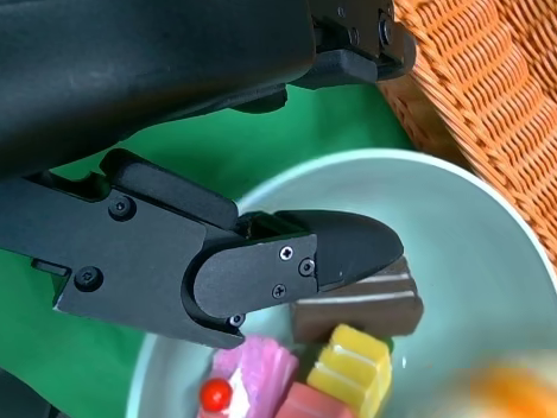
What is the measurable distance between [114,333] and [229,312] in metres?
0.146

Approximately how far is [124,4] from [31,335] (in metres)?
0.210

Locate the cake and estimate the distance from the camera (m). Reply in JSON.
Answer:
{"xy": [330, 387], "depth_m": 0.211}

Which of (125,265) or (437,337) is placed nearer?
(125,265)

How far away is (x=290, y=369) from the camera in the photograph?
9.02 inches

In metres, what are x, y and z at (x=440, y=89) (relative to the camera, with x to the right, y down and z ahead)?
(0.079, -0.058, 0.220)

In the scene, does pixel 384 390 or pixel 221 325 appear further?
pixel 384 390

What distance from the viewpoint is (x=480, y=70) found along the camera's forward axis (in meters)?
0.317

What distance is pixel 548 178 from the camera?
0.328m

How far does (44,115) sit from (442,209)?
0.200 meters

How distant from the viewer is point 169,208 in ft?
0.370

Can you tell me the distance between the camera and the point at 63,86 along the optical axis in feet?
0.217

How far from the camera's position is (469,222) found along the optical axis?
9.00 inches

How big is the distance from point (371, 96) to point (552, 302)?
161 mm

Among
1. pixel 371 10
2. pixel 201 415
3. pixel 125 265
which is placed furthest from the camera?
pixel 201 415

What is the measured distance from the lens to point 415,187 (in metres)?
0.219

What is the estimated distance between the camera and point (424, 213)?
239 mm

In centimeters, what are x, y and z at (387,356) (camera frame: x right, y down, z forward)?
(5.2, 7.0, 21.7)
